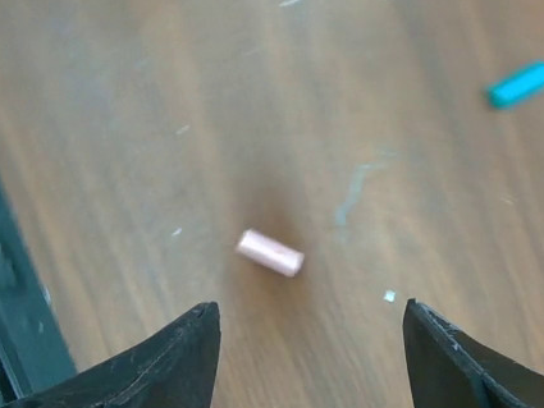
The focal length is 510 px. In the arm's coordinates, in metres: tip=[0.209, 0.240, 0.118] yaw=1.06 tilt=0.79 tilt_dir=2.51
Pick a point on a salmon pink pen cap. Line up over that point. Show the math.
Salmon pink pen cap: pixel (260, 248)
Going straight down, the gripper lands at: (288, 269)
Gap right in the image ≈ -0.013 m
Gap up in the image ≈ 0.010 m
Image right, in the arm's axes = (cos(yaw), sin(yaw)) = (cos(1.06), sin(1.06)) = (0.489, 0.872)
Image up, in the arm's axes = (-sin(yaw), cos(yaw)) = (-0.872, 0.489)
Move = gap right * image right + gap up * image up = -0.013 * (0.489, 0.872) + 0.010 * (-0.872, 0.489) = (-0.015, -0.006) m
New position = tip + move = (0.209, 0.240) + (-0.015, -0.006) = (0.194, 0.234) m
Length of the move = sqrt((-0.015)^2 + (-0.006)^2) = 0.016 m
Lined up already (within 0.02 m)? 0.016 < 0.02, so yes
